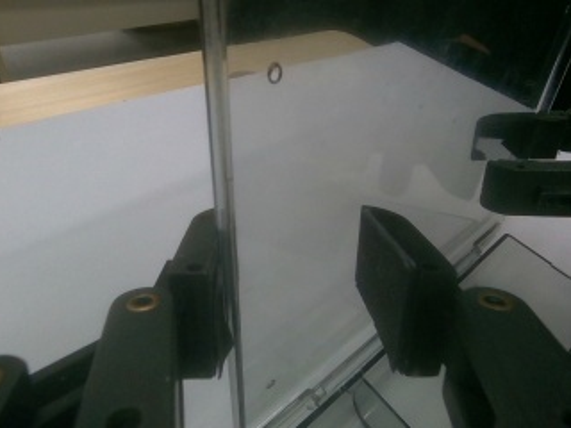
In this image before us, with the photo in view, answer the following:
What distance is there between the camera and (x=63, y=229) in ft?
0.690

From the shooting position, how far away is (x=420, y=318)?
0.074 m

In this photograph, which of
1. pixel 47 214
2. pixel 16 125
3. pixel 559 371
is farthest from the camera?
pixel 16 125

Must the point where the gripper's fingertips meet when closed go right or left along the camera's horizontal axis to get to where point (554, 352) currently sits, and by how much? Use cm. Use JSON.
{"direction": "right", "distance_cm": 3.7}

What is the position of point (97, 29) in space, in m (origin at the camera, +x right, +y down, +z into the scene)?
(-0.670, -0.657, 1.327)

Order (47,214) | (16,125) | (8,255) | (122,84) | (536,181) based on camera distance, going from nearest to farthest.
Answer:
(536,181), (8,255), (47,214), (16,125), (122,84)

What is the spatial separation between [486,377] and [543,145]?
0.180 m

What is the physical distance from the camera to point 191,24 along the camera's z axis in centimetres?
172.7

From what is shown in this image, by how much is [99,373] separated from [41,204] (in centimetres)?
20.7

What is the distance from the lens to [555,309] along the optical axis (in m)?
0.211

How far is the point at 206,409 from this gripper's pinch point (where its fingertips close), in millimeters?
97

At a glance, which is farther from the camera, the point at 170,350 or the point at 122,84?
the point at 122,84

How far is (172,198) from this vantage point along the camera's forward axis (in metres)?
0.245

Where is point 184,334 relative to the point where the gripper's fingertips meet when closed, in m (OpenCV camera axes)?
(-0.021, 0.015, -0.041)

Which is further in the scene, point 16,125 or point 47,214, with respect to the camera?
point 16,125

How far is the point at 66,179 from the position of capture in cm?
23.7

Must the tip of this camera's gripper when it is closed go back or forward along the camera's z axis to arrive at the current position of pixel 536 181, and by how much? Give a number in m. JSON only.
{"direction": "forward", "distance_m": 0.047}

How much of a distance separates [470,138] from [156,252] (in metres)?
0.169

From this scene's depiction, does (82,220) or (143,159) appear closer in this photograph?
(82,220)

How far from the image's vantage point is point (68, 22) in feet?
4.102

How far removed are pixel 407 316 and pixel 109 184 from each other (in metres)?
0.219

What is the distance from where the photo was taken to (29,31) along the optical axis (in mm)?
1181

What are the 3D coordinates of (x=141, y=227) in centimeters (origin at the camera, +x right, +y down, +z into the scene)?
(-8.5, 0.8, 22.4)

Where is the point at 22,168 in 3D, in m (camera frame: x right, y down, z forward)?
(-0.168, -0.029, 0.235)

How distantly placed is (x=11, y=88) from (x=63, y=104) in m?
0.053

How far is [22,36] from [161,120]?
1.247m

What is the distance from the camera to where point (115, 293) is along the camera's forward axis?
190mm
